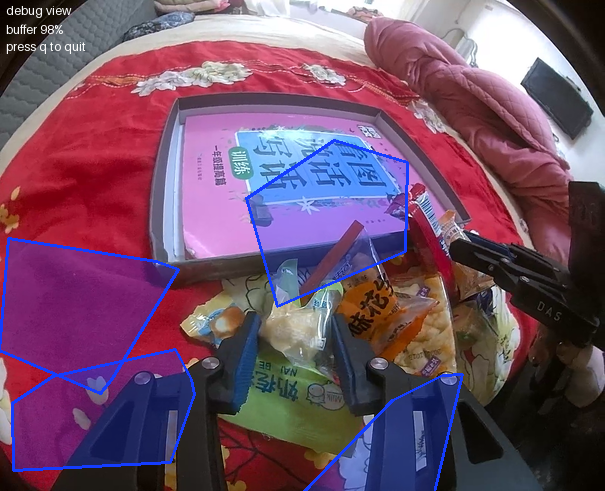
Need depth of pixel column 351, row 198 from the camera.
21.7 cm.
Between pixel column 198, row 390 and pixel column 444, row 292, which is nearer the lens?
Pixel column 198, row 390.
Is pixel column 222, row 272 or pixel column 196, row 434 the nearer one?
Pixel column 196, row 434.
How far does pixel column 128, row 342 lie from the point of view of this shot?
10.6 cm.
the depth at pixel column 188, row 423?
4.8 cm.
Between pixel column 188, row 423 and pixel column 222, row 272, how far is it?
9.8 cm.
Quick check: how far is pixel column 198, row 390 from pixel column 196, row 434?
1.8 cm.
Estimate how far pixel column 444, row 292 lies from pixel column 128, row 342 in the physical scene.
20.8 cm.
